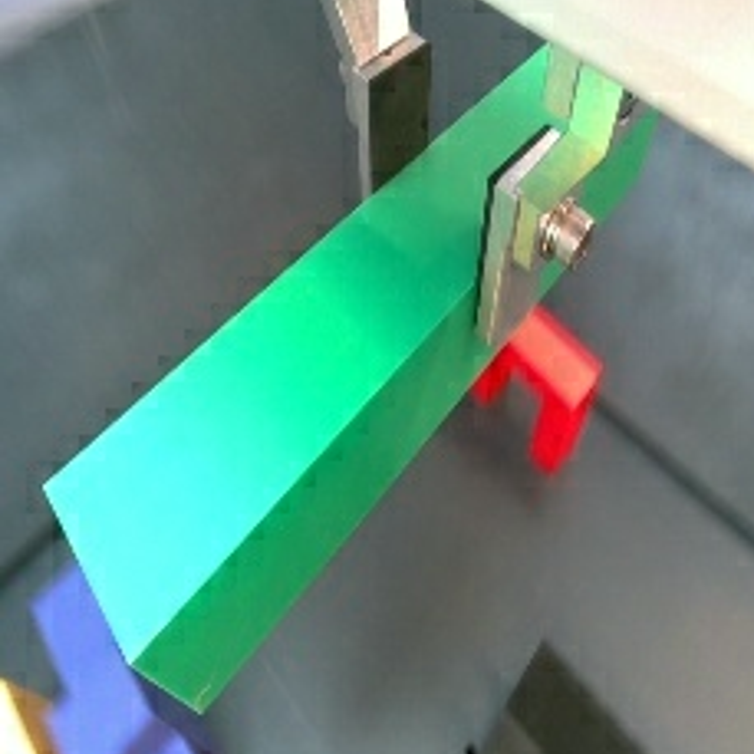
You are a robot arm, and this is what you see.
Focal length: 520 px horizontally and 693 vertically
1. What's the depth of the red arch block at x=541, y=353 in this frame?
33.1 cm.
